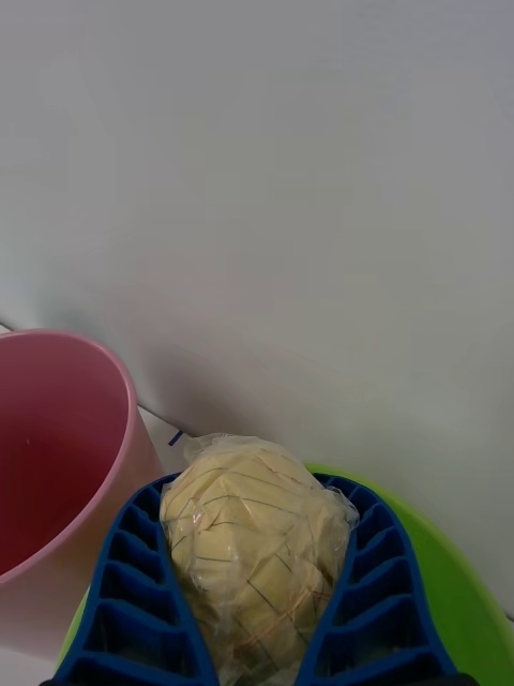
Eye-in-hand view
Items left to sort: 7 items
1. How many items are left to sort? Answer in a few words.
7 items
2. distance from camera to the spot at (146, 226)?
about 0.314 meters
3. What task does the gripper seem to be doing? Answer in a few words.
Moving a wrapped item at a bin
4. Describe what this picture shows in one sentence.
A gripper with blue ribbed fingers holds a pale yellow, plastic-wrapped item with dark lines over a green container, next to a pink container and a whitish surface.
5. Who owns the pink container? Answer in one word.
Unknown
